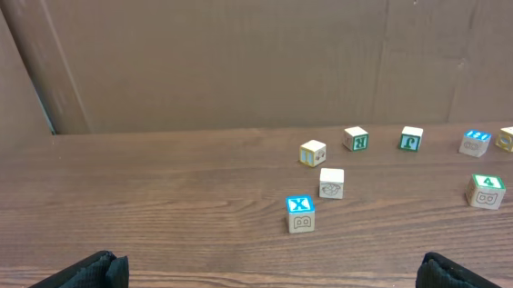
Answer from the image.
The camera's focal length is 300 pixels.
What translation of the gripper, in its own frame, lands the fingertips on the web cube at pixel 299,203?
Go 0.045 m right, 0.121 m down and 0.221 m forward.
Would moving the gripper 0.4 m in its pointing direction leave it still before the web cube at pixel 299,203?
No.
